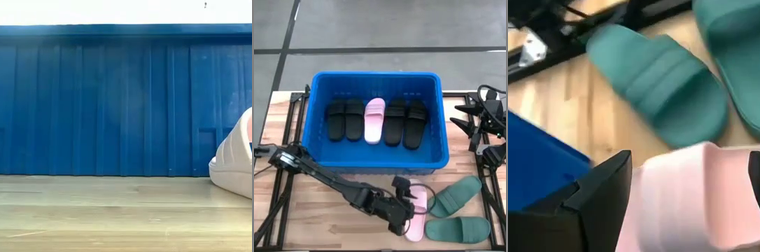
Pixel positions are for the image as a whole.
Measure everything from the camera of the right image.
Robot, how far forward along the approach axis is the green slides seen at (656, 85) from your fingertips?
19.1 cm in the pointing direction.
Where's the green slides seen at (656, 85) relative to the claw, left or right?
I'm going with left.
